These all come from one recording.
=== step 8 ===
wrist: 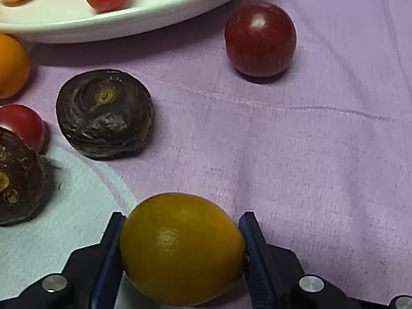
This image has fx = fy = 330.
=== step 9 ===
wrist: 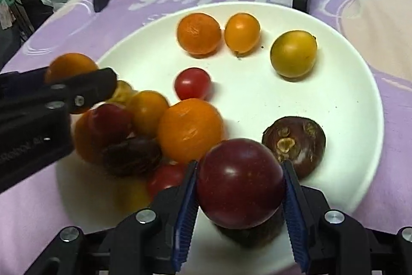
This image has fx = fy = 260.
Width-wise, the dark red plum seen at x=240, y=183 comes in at 1.4 inches.
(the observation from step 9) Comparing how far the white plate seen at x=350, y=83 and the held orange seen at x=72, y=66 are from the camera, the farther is the white plate.
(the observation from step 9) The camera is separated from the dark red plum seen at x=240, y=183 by 3.6 inches.
